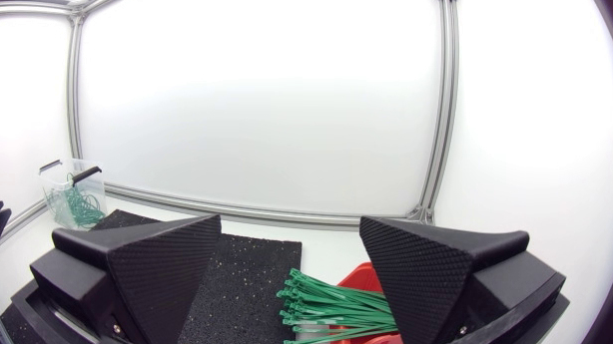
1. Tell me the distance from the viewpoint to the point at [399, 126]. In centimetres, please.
57.8
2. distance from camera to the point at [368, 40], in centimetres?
50.5
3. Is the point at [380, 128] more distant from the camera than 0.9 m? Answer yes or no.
no
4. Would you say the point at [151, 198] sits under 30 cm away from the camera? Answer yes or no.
no
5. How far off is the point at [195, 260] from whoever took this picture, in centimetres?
7.6
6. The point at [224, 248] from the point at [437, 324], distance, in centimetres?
51.8
